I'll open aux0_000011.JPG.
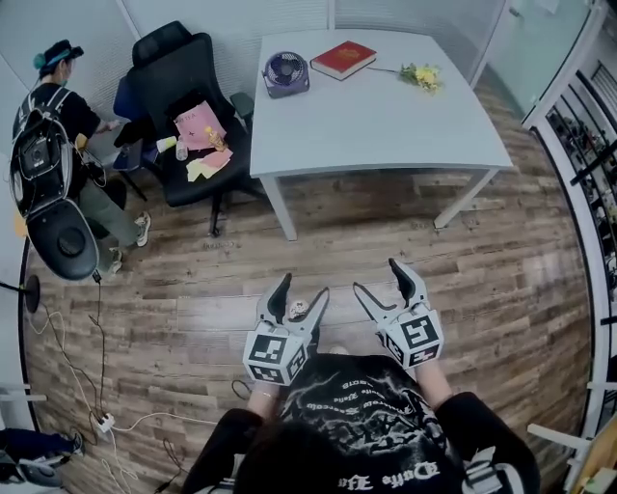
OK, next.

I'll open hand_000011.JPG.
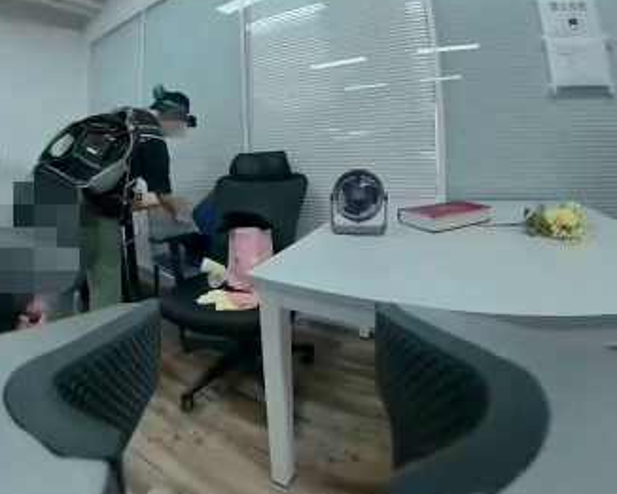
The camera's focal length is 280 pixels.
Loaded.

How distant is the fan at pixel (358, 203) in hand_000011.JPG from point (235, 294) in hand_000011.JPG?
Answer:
~0.60 m
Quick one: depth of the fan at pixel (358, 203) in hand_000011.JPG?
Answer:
~0.87 m
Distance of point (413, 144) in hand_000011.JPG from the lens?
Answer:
~1.33 m
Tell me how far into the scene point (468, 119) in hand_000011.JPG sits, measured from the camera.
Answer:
~1.21 m
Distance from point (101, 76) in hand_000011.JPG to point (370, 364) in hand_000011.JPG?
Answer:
~3.45 m
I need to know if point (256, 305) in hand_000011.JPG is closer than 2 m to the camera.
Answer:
Yes
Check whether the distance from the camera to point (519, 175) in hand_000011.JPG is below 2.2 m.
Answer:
Yes
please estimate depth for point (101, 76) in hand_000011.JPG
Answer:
~2.14 m
